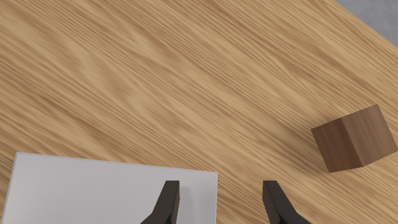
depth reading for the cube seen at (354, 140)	9.1 inches
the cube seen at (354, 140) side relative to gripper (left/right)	Right
